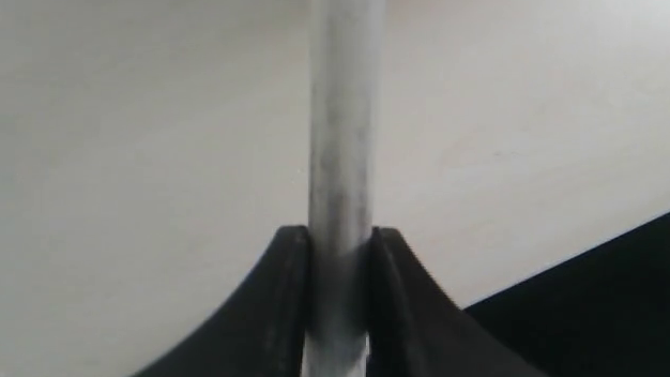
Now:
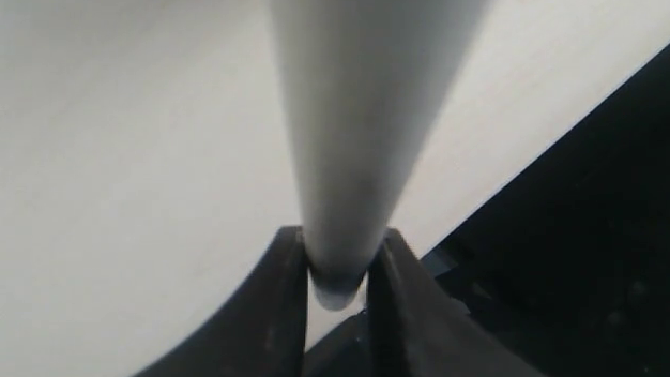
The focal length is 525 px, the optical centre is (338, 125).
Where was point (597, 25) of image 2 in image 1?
[660, 151]
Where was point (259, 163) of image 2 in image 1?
[287, 169]
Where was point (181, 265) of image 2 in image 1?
[155, 254]
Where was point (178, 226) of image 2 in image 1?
[169, 208]
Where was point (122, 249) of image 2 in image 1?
[94, 213]
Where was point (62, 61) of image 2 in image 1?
out of view
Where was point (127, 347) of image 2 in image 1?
[51, 332]
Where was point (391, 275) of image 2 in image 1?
on the gripper
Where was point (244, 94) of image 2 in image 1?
[300, 90]
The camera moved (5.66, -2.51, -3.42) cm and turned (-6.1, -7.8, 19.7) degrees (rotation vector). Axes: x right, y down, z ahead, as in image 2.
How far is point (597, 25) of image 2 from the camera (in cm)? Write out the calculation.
In image 1: (660, 151)
Lens distortion: small
With the camera's turn undone = (660, 151) rotated by (6.1, 7.8, -19.7) degrees = (750, -40)
Disparity in x = 750 − 597 = 153 px
Pixels from centre = 750 − 338 = 412 px
Depth = (focal length × move right − pixels from centre × move ahead) / disparity = (525 × 5.66 − 412 × (-3.42)) / 153 = (2971.5 − (-1409.04)) / 153 = 4380.54 / 153 = 28.6 cm
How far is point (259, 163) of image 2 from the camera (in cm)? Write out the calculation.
In image 1: (287, 169)
Lens distortion: small
With the camera's turn undone = (287, 169) rotated by (6.1, 7.8, -19.7) degrees = (366, 116)
Disparity in x = 366 − 259 = 107 px
Pixels from centre = 366 − 338 = 28 px
Depth = (focal length × move right − pixels from centre × move ahead) / disparity = (525 × 5.66 − 28 × (-3.42)) / 107 = (2971.5 − (-95.76)) / 107 = 3067.26 / 107 = 28.7 cm
